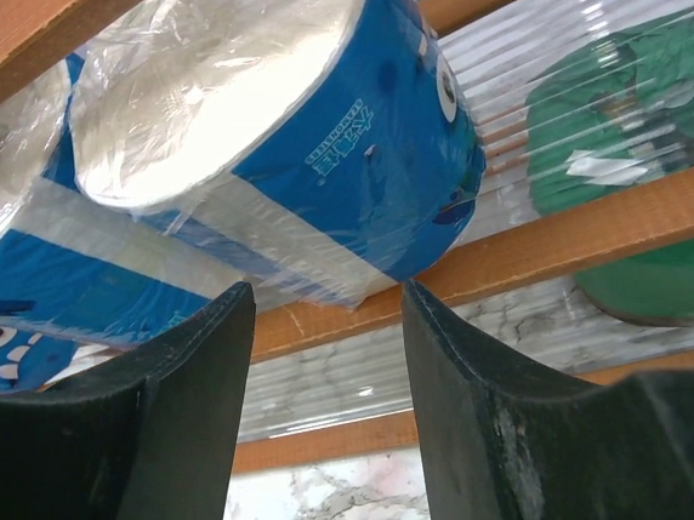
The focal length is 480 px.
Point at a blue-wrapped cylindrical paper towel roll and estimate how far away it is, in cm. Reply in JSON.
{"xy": [271, 113], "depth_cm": 10.0}
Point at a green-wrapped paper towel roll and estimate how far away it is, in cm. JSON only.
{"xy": [631, 110], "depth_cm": 18.1}
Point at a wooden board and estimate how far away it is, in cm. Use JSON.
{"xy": [392, 432], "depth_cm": 30.1}
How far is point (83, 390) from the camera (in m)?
0.071
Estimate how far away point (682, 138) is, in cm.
17.1
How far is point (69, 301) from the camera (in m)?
0.172
